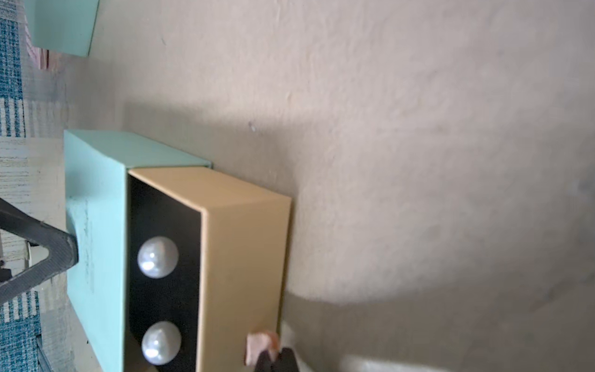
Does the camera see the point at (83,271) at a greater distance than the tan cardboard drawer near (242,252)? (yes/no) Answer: yes
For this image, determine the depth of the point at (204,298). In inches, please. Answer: 3.2in
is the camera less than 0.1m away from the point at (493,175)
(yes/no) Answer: yes
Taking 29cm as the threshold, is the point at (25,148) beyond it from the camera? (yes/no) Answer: yes
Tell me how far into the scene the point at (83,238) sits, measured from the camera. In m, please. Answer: 0.147m
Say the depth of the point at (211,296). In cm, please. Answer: 8.2cm
